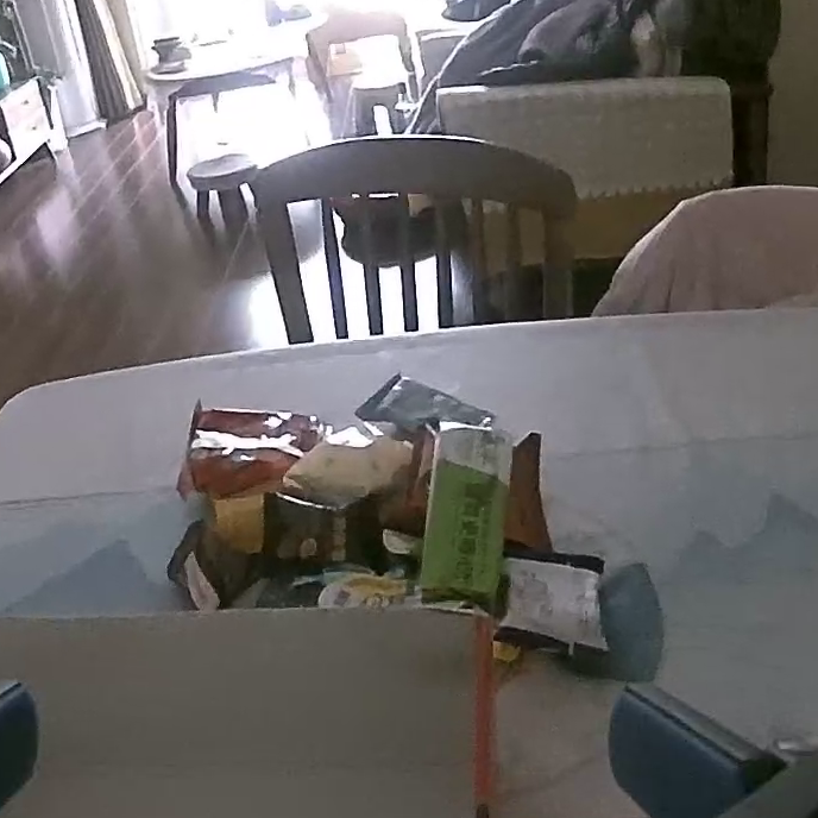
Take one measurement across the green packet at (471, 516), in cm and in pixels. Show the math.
Real span: about 4.4 cm
Endpoints: (427, 512), (504, 520)
Span in pixels = sqrt((504 - 427)^2 + (520 - 512)^2) = 77 px
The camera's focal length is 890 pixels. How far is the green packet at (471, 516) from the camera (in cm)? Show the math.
Distance from the camera = focal length * real span / span in pixels = 890 * 4.4 / 77 = 50.9 cm
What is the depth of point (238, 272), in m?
2.789
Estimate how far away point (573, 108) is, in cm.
184.2
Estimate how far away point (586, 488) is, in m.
0.573
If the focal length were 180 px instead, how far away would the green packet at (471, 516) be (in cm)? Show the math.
Distance from the camera = focal length * real span / span in pixels = 180 * 4.4 / 77 = 10.3 cm
